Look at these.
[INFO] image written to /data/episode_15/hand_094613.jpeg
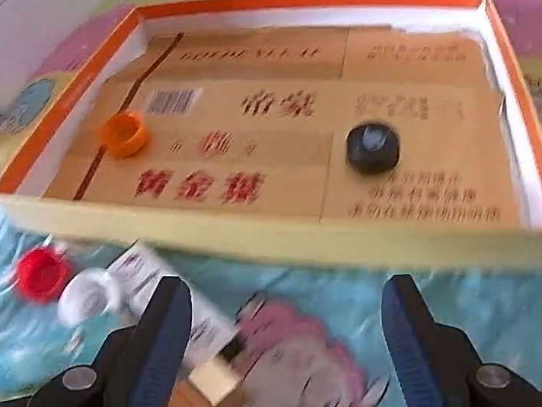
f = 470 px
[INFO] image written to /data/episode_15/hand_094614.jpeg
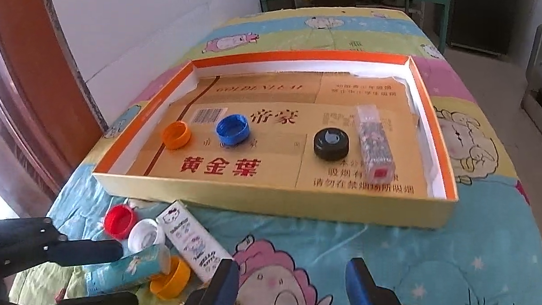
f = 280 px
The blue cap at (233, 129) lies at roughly 10.0 inches from the camera.
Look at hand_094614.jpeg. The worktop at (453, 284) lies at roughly 5.7 inches from the camera.
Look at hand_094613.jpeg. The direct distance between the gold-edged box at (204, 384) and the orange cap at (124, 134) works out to 7.2 inches.
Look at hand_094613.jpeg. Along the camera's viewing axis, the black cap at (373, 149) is 9.6 inches out.
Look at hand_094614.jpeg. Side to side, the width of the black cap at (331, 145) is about 1.1 inches.
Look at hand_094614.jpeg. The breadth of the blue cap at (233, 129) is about 1.2 inches.
